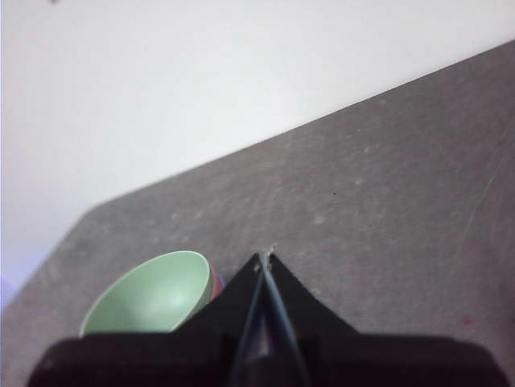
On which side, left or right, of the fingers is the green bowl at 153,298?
Easy: left.
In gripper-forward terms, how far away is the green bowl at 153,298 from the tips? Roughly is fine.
Still 0.27 m.
